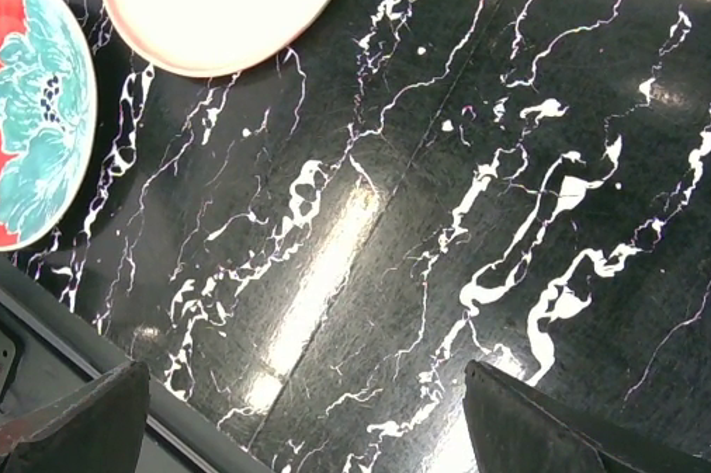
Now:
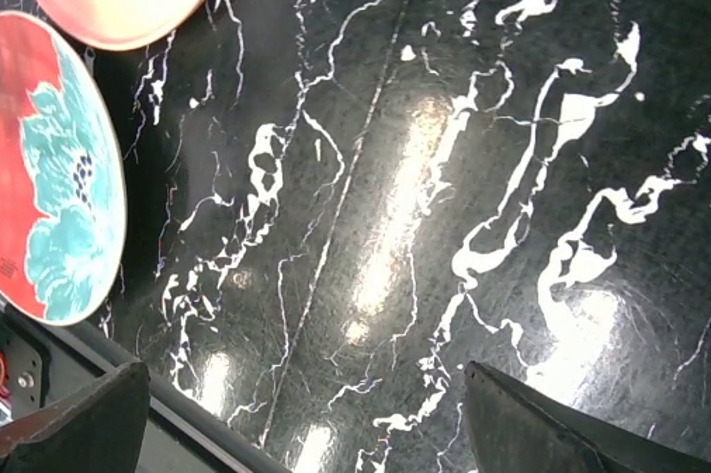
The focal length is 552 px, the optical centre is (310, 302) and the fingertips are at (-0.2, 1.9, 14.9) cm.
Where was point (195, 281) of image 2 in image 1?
[212, 287]
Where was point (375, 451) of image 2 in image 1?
[365, 455]
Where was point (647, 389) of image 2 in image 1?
[604, 407]
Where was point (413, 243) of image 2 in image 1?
[429, 274]
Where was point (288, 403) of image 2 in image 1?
[285, 407]
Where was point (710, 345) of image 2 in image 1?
[653, 374]
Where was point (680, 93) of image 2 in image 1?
[646, 188]
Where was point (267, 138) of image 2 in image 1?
[312, 172]
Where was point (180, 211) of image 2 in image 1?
[211, 223]
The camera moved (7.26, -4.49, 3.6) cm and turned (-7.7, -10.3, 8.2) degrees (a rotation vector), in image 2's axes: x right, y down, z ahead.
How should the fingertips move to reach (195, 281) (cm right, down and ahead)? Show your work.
Match in image 1: (212, 287)
Lens distortion: small
Corrected for the turn = (212, 287) rotated by (7.7, 10.3, -8.2) degrees = (305, 220)
Parallax in x = 305 − 195 = 110 px
Pixels from centre = 305 − 310 = -5 px
Depth = (focal length × move right − pixels from centre × move ahead) / parallax = (552 × 7.26 − (-5) × 3.6) / 110 = (4007.52 − (-18)) / 110 = 4025.52 / 110 = 36.6 cm
Right of the camera = (x − centre x) × depth / focal length = (195 − 310) × 36.6 / 552 = -7.6 cm
Down from the camera = (y − centre y) × depth / focal length = (281 − 302) × 36.6 / 552 = -1.4 cm
Offset = (right, down, depth) − fingertips = (-7.6, -1.4, 36.6) − (-0.2, 1.9, 14.9) = (-7.4, -3.3, 21.7) cm
Would closing now pinch that exact spot? no
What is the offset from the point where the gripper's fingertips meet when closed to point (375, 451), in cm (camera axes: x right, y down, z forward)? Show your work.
Match in image 1: (365, 455)
Lens distortion: small
Corrected for the turn = (365, 455) rotated by (7.7, 10.3, -8.2) degrees = (482, 365)
Parallax in x = 482 − 375 = 107 px
Pixels from centre = 482 − 310 = 172 px
Depth = (focal length × move right − pixels from centre × move ahead) / parallax = (552 × 7.26 − 172 × 3.6) / 107 = (4007.52 − 619.2) / 107 = 3388.32 / 107 = 31.7 cm
Right of the camera = (x − centre x) × depth / focal length = (375 − 310) × 31.7 / 552 = 3.7 cm
Down from the camera = (y − centre y) × depth / focal length = (451 − 302) × 31.7 / 552 = 8.6 cm
Offset = (right, down, depth) − fingertips = (3.7, 8.6, 31.7) − (-0.2, 1.9, 14.9) = (3.9, 6.7, 16.8) cm
Would closing now pinch that exact spot? no
